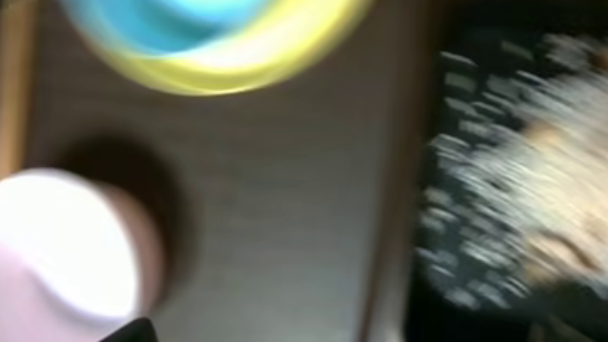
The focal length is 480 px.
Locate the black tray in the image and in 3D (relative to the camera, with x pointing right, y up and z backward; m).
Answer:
[514, 319], at (0.117, -0.082, -0.254)

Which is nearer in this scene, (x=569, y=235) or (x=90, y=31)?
(x=569, y=235)

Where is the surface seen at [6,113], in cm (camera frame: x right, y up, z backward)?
(-19.7, 3.8, -32.8)

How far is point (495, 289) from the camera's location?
0.256m

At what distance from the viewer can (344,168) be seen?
273 mm

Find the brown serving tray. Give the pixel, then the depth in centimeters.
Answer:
[295,217], 28.3 centimeters

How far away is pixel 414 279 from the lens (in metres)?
0.267

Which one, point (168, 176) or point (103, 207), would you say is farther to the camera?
point (168, 176)

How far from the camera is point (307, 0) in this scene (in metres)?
0.268

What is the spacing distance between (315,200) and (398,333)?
0.301 feet

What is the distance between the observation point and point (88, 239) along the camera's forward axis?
311 mm

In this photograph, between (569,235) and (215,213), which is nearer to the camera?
(569,235)

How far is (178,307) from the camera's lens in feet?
1.006

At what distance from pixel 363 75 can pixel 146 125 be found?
139 millimetres

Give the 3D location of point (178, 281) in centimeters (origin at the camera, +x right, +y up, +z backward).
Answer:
(-7.9, -7.0, -30.6)

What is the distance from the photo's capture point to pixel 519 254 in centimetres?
25.1

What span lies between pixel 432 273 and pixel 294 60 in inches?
5.64

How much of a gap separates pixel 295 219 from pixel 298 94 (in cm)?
7.3

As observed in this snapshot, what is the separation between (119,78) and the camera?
1.004 feet
